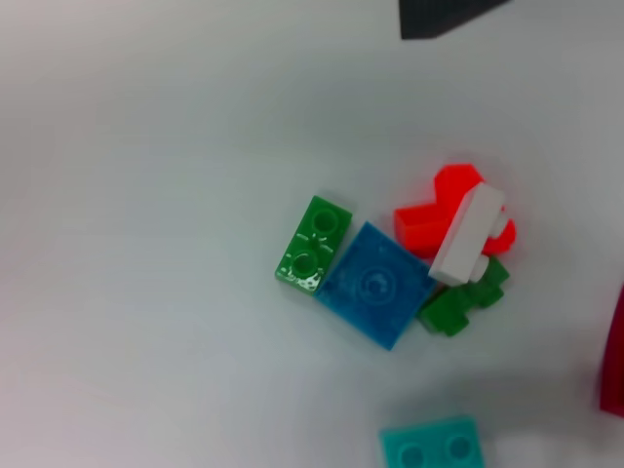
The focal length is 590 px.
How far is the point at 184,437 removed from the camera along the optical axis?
0.636 ft

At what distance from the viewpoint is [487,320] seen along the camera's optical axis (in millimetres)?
206

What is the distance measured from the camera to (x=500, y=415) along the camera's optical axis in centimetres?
20.0

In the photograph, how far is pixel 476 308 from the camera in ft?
0.677

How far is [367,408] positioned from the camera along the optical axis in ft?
0.651

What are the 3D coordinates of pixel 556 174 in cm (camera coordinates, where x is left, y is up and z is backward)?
(-8.7, 2.3, -21.7)

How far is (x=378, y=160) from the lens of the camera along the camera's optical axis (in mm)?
215

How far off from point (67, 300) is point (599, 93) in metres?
0.205

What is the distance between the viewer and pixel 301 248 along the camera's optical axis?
7.76 inches

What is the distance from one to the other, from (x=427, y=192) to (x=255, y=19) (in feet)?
0.298

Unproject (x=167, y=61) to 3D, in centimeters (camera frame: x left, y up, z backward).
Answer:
(5.5, 6.4, -21.7)

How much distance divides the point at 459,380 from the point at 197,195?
0.364 feet

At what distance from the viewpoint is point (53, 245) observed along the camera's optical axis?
20.4cm

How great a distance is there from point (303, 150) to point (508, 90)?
0.262 feet

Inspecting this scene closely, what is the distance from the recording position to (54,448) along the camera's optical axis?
19.1cm

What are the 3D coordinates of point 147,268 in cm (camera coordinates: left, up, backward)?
(5.8, -1.1, -20.4)

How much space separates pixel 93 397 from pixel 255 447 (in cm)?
5.6

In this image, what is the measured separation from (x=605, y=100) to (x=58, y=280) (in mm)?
207
